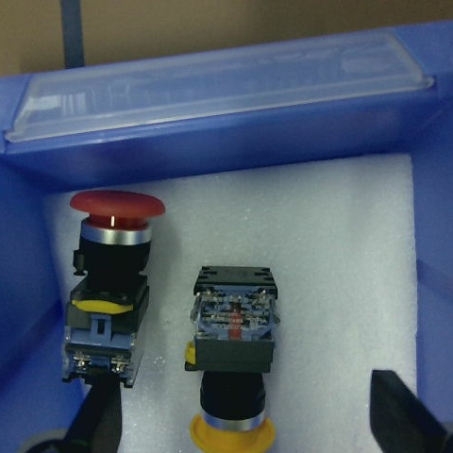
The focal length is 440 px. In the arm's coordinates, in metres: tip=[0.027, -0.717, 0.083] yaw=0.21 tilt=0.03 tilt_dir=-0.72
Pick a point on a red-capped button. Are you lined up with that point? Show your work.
Red-capped button: pixel (118, 209)
Where the gripper would land: (237, 356)
Offset right in the picture ≈ -0.047 m
Offset up in the picture ≈ 0.063 m
Picture right, in the arm's axes = (cos(yaw), sin(yaw)) = (cos(0.21), sin(0.21)) = (0.978, 0.208)
Picture up, in the arm's axes = (-sin(yaw), cos(yaw)) = (-0.208, 0.978)
Move = offset right · picture right + offset up · picture up = -0.047 · (0.978, 0.208) + 0.063 · (-0.208, 0.978) = (-0.059, 0.052) m
New position = tip + move = (0.027, -0.717) + (-0.059, 0.052) = (-0.032, -0.665) m
Distance to move = √((-0.059)² + 0.052²) = 0.079 m
Lined up (within 0.02 m)? 0.079 ≥ 0.02, so no
